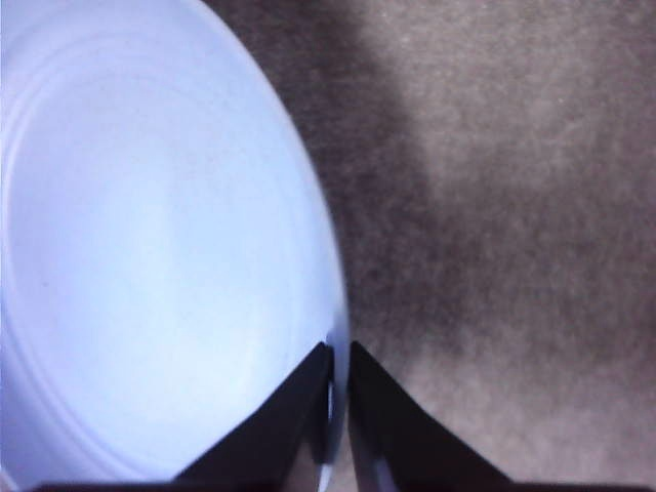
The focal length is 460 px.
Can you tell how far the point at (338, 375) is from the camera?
4.4 inches
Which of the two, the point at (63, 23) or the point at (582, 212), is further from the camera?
The point at (63, 23)
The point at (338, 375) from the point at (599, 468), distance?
2.7 inches
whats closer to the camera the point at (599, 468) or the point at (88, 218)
The point at (599, 468)
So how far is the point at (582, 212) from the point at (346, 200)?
2.3 inches
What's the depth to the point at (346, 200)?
5.2 inches
